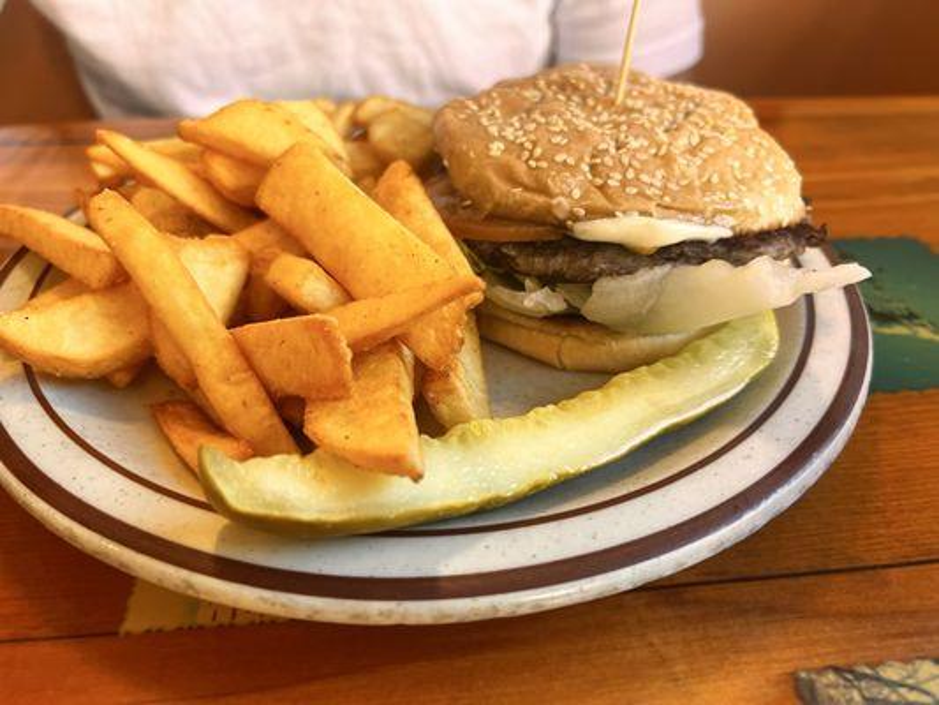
Please report the distance between the lens and the french fry @ column 192, row 325. Answer in inches. Answer in JSON.
Answer: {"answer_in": 13.3}
How much extra depth does the top bun @ column 617, row 154 have over the pickle spear @ column 495, row 450 (inches)? Answer in JSON.
Answer: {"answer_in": 2.9}
Depth check: is the beef patty in front of pixel column 423, row 526 from the camera's point of view? Answer in JSON.
Answer: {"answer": false}
Determine whether the bottom bun @ column 576, row 341 is located at a distance greater than 40 inches from the camera. Answer in JSON.
Answer: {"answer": false}
From the camera's point of view, is pixel column 448, row 531 more than 20 inches away? Answer in JSON.
Answer: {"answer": false}
what depth is pixel column 890, row 432 at
Answer in inches. Answer in JSON.
Answer: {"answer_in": 15.3}
What is the distance between the camera and pixel column 723, row 275 (inches)? Answer in JSON.
Answer: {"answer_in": 14.8}
